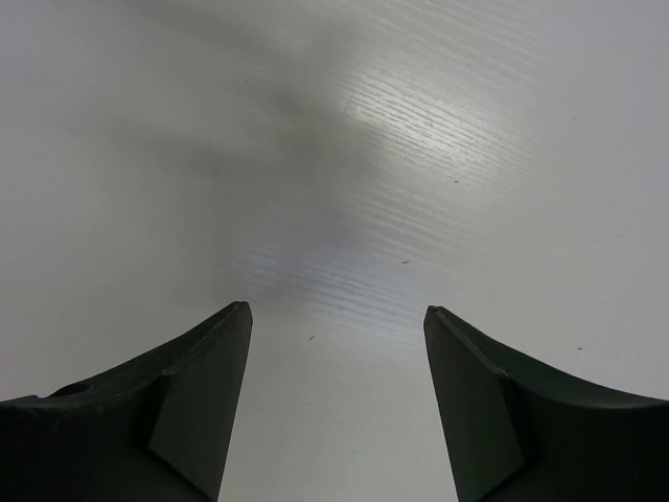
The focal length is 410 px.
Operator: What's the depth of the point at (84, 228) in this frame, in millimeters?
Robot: 200 mm
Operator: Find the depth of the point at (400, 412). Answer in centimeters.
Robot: 25.4 cm
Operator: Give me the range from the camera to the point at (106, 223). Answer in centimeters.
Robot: 20.0 cm
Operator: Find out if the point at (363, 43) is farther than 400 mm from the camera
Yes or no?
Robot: no
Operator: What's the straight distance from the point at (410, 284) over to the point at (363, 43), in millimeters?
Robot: 119 mm
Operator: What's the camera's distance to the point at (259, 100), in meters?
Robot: 0.182 m
